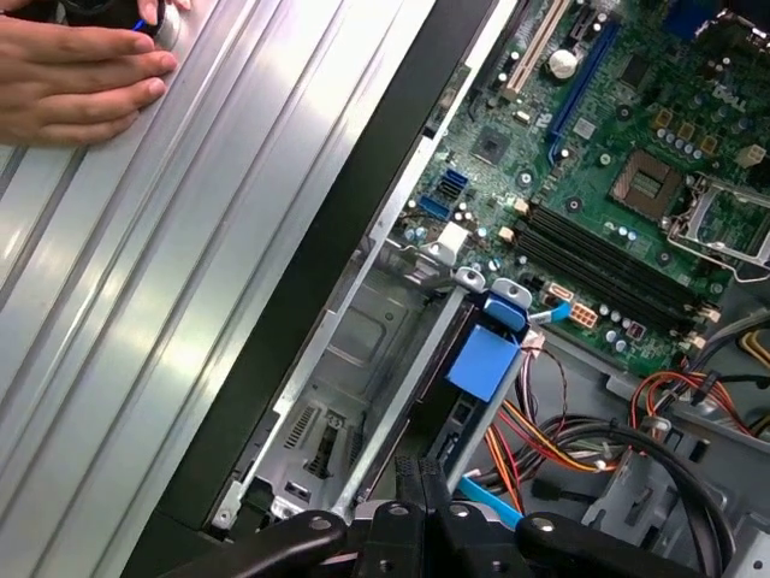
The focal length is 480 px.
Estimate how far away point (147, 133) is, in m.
0.351
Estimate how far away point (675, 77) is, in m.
0.337
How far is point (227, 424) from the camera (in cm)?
17.8
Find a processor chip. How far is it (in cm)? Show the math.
Pixel: (645, 187)
Edge pixels: (633, 210), (661, 161)
Apparent span = √((661 - 633)² + (210 - 161)²) = 56 px
True span ≈ 4.0 cm
Depth = focal length × true span / apparent span = 480 × 4.0 / 56 = 34.3 cm
